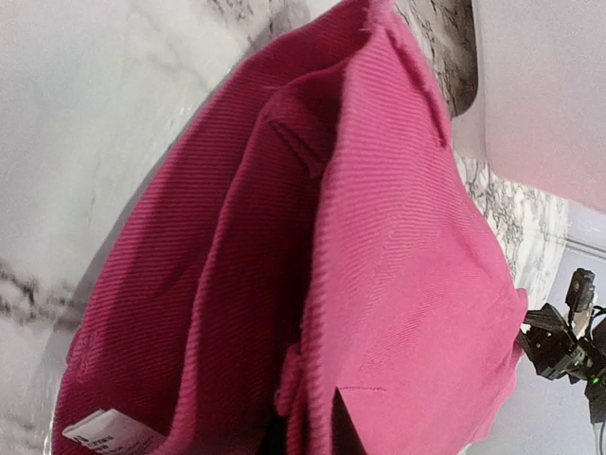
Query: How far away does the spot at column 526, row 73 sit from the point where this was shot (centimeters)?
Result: 10.8 cm
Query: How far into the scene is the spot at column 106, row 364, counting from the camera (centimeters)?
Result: 7.5 cm
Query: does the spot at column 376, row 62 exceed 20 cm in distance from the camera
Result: No
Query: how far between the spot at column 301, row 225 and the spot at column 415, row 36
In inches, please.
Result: 4.2 in
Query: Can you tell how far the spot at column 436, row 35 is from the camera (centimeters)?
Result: 13.4 cm
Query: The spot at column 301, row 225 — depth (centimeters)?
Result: 9.7 cm
